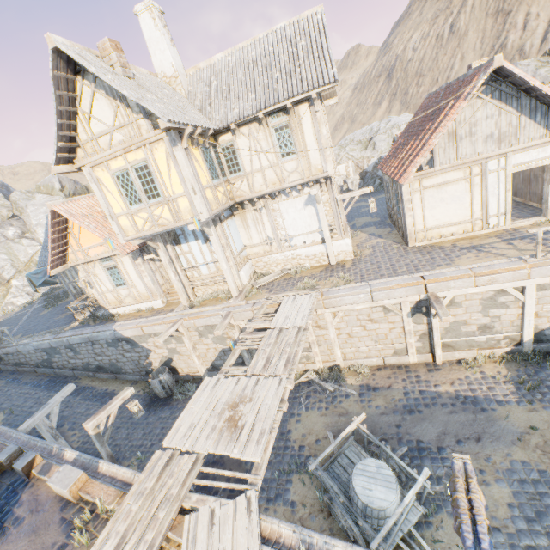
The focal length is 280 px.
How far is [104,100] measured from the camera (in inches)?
353

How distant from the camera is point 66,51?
774 cm

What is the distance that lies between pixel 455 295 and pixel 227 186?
385 inches

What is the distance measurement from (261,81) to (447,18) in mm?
68736

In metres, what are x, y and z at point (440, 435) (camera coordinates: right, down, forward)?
(4.78, 4.63, 7.95)

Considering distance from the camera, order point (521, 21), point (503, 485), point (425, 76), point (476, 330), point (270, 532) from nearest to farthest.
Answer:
point (270, 532) → point (503, 485) → point (476, 330) → point (521, 21) → point (425, 76)

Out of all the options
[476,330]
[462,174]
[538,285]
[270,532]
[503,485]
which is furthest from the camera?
[462,174]

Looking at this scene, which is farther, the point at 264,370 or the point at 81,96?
the point at 81,96

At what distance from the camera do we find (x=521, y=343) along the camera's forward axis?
31.1ft

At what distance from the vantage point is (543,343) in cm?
931

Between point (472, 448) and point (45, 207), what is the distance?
48.0 m

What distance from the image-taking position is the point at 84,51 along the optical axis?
860cm

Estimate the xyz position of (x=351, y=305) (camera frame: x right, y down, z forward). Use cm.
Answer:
(279, 112, 1010)

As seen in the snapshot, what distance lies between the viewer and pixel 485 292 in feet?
29.6

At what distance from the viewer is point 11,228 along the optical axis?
115ft

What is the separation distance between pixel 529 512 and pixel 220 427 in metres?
6.99

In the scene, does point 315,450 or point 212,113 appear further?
point 212,113

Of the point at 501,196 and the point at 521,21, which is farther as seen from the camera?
the point at 521,21

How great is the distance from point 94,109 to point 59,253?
805 cm

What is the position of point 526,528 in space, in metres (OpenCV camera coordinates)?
(5.30, 5.33, 5.79)

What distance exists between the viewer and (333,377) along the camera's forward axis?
36.2 ft

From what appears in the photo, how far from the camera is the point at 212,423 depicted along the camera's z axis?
6199mm

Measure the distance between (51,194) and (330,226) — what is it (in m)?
42.3
